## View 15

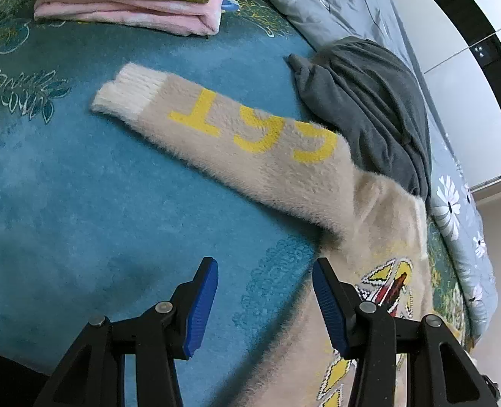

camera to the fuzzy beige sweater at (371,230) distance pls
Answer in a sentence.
That's 26.2cm.
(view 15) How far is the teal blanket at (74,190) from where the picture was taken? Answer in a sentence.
Its depth is about 15.3cm.
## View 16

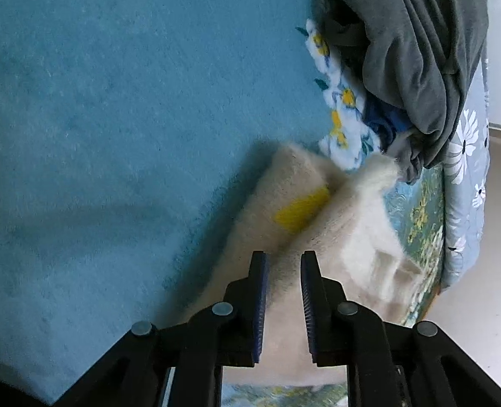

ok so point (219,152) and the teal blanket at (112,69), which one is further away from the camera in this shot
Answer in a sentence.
My answer is point (219,152).
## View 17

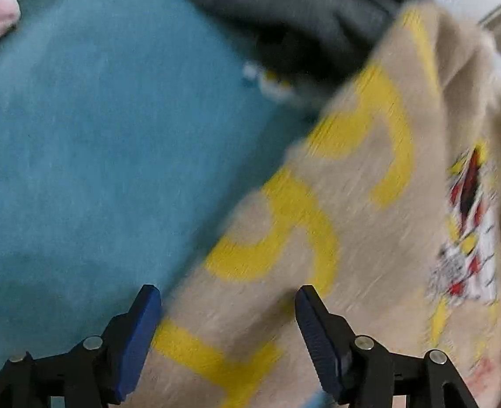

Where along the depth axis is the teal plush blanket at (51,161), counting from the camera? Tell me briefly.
11.7cm, roughly.
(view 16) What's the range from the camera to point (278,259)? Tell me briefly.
About 16.7cm from the camera.
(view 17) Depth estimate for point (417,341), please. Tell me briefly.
Estimated at 15.0cm.
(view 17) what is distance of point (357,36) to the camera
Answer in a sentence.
It's roughly 15.4cm from the lens.
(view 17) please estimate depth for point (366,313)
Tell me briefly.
Roughly 13.1cm from the viewpoint.
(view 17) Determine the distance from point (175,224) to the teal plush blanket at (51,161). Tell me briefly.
8.0cm or so.
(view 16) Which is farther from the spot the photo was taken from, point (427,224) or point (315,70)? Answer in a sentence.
Point (427,224) is the farther one.
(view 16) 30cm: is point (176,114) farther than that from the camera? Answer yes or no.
no
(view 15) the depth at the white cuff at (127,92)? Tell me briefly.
Depth: 18.4cm.
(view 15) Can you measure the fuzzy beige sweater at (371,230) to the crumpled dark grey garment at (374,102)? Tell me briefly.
About 21.4cm, straight-line.
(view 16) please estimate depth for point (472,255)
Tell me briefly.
Estimated at 86.5cm.
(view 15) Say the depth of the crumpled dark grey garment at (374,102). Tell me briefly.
Close to 31.7cm.
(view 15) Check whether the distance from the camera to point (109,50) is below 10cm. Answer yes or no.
no
